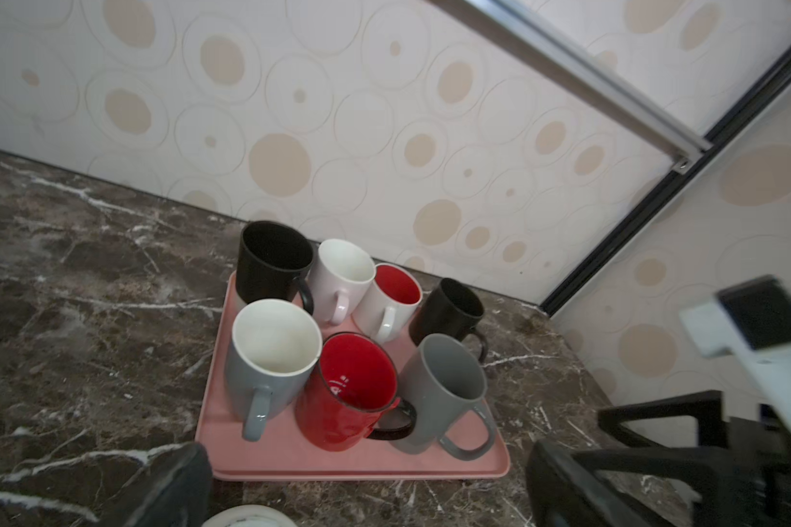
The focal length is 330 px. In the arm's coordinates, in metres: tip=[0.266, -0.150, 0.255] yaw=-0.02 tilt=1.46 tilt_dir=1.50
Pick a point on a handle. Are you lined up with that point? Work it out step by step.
Handle: pixel (464, 454)
Where the gripper would land if it went straight down: below the picture
Offset right in the picture ≈ 0.210 m
Offset up in the picture ≈ 0.146 m
Picture right, in the arm's axes = (cos(yaw), sin(yaw)) = (cos(-0.02), sin(-0.02)) = (1.000, -0.020)
Picture up, in the arm's axes = (-sin(yaw), cos(yaw)) = (0.020, 1.000)
Move = offset right · picture right + offset up · picture up = 0.210 · (1.000, -0.020) + 0.146 · (0.020, 1.000) = (0.213, 0.142) m
Target = tip + move = (0.266, -0.150) + (0.213, 0.142) = (0.479, -0.008) m
Distance to move = √(0.213² + 0.142²) = 0.256 m
Lined up (within 0.02 m)? 0.256 ≥ 0.02, so no
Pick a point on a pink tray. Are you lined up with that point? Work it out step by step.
Pink tray: pixel (284, 458)
Where the gripper would land if it went straight down: below the picture
Offset right in the picture ≈ 0.023 m
Offset up in the picture ≈ 0.120 m
Picture right, in the arm's axes = (cos(yaw), sin(yaw)) = (cos(-0.02), sin(-0.02)) = (1.000, -0.020)
Picture up, in the arm's axes = (-sin(yaw), cos(yaw)) = (0.020, 1.000)
Move = offset right · picture right + offset up · picture up = 0.023 · (1.000, -0.020) + 0.120 · (0.020, 1.000) = (0.025, 0.120) m
Target = tip + move = (0.266, -0.150) + (0.025, 0.120) = (0.291, -0.030) m
Distance to move = √(0.025² + 0.120²) = 0.123 m
Lined up (within 0.02 m)? 0.123 ≥ 0.02, so no
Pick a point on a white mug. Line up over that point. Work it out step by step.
White mug: pixel (342, 261)
Where the gripper would land if it went straight down: below the picture
Offset right in the picture ≈ 0.030 m
Offset up in the picture ≈ 0.337 m
Picture right, in the arm's axes = (cos(yaw), sin(yaw)) = (cos(-0.02), sin(-0.02)) = (1.000, -0.020)
Picture up, in the arm's axes = (-sin(yaw), cos(yaw)) = (0.020, 1.000)
Move = offset right · picture right + offset up · picture up = 0.030 · (1.000, -0.020) + 0.337 · (0.020, 1.000) = (0.037, 0.336) m
Target = tip + move = (0.266, -0.150) + (0.037, 0.336) = (0.303, 0.186) m
Distance to move = √(0.037² + 0.336²) = 0.338 m
Lined up before moving (within 0.02 m)? 0.338 ≥ 0.02, so no
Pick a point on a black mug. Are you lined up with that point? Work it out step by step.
Black mug: pixel (277, 253)
Where the gripper would land if it went straight down: below the picture
Offset right in the picture ≈ -0.053 m
Offset up in the picture ≈ 0.314 m
Picture right, in the arm's axes = (cos(yaw), sin(yaw)) = (cos(-0.02), sin(-0.02)) = (1.000, -0.020)
Picture up, in the arm's axes = (-sin(yaw), cos(yaw)) = (0.020, 1.000)
Move = offset right · picture right + offset up · picture up = -0.053 · (1.000, -0.020) + 0.314 · (0.020, 1.000) = (-0.047, 0.315) m
Target = tip + move = (0.266, -0.150) + (-0.047, 0.315) = (0.219, 0.165) m
Distance to move = √((-0.047)² + 0.315²) = 0.318 m
Lined up (within 0.02 m)? 0.318 ≥ 0.02, so no
